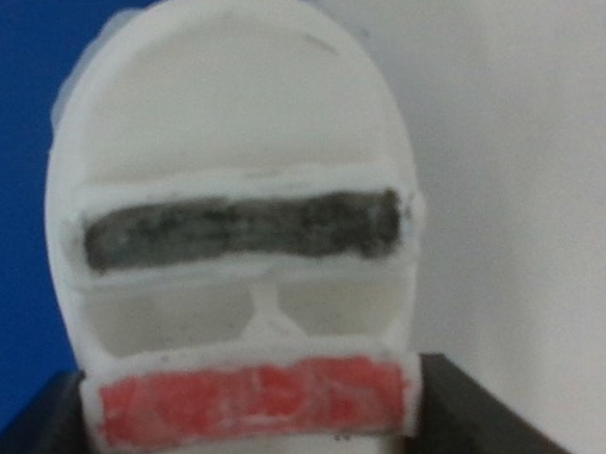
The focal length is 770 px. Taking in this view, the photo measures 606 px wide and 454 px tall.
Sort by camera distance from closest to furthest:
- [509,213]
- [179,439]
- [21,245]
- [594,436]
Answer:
[179,439] < [21,245] < [509,213] < [594,436]

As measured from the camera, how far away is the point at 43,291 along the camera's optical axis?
0.158 metres

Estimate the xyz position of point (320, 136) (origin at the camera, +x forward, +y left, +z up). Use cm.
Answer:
(10.4, -0.2, 1.2)

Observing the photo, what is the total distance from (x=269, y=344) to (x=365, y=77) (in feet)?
0.244

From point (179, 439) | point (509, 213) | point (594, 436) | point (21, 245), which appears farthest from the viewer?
point (594, 436)

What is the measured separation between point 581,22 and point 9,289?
0.436ft

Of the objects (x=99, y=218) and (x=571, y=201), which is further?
(x=571, y=201)

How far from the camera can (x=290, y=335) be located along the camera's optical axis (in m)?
0.100

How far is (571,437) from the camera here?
0.202 m

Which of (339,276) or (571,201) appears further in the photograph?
(571,201)

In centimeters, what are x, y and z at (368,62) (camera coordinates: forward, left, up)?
(15.7, -1.3, 3.3)

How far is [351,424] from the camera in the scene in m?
0.099

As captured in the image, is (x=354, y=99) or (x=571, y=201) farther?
(x=571, y=201)

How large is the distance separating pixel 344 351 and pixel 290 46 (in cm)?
4.2

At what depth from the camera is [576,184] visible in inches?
7.15

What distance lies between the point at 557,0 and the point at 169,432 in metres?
0.124

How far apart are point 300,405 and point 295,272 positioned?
17 millimetres

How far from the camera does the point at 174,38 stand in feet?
0.345

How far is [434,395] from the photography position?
10.2cm

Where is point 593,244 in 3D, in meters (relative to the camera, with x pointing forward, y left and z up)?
(0.187, -0.067, -0.004)

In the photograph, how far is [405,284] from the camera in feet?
0.520

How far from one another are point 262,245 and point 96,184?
0.077 ft

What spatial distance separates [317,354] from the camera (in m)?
0.098
